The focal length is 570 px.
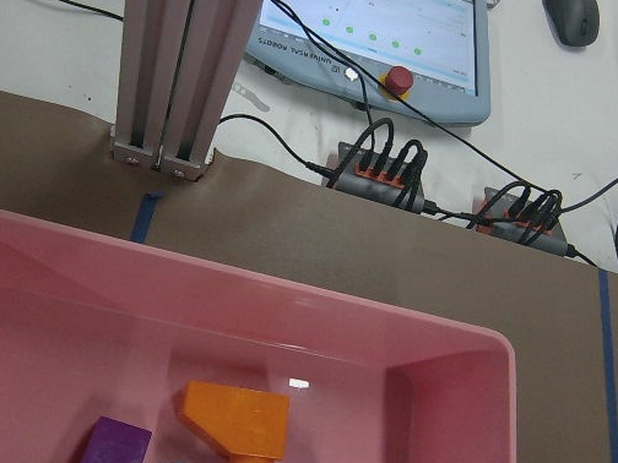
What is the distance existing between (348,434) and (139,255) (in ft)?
0.645

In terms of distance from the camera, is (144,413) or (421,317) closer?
(421,317)

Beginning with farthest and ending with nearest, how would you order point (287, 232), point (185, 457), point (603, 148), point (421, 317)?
1. point (603, 148)
2. point (287, 232)
3. point (185, 457)
4. point (421, 317)

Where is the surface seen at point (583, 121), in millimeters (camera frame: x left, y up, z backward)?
(-362, 145, -763)

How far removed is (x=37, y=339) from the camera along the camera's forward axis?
1.131 ft

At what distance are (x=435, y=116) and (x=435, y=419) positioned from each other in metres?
0.363

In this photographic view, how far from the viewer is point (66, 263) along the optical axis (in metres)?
0.308

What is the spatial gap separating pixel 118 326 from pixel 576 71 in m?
0.715

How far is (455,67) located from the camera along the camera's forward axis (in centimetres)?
67.3

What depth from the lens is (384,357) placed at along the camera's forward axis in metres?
0.391

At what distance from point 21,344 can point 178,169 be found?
15.3 centimetres

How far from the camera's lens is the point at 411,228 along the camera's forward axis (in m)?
0.474

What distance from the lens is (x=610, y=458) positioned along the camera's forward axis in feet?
1.491

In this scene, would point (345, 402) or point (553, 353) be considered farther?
point (553, 353)

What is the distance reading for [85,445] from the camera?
33.3 centimetres

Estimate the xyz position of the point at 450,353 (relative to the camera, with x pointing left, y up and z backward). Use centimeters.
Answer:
(-9.1, -7.9, -36.9)

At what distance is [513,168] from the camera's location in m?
0.690

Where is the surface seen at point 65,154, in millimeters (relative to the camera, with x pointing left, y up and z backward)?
(170, 54, -396)

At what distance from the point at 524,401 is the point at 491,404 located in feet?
0.426

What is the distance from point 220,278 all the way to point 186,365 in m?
0.095

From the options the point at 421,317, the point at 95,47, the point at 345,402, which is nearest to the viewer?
the point at 421,317

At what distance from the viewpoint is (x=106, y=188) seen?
15.62 inches

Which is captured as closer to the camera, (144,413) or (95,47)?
(144,413)
